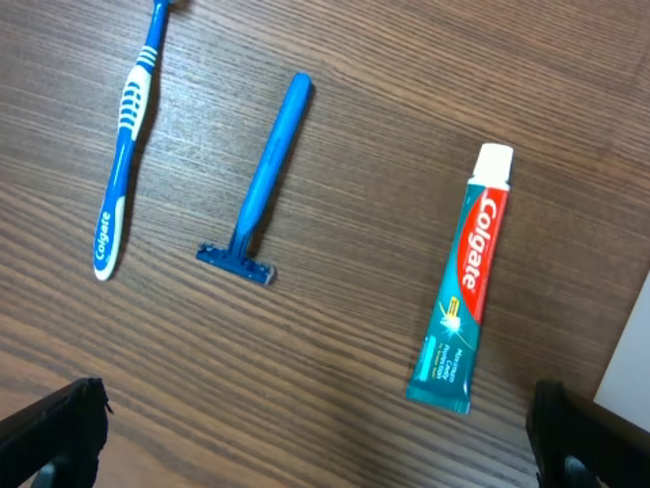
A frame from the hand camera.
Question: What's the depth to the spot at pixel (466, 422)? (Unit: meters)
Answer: I'd say 0.250 m.

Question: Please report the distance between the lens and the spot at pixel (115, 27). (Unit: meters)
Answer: Depth: 0.240 m.

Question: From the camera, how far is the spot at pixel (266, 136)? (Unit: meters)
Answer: Looks like 0.242 m.

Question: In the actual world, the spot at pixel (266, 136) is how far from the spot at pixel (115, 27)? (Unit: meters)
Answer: Around 0.102 m.

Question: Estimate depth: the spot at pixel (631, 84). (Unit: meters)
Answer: The depth is 0.240 m.

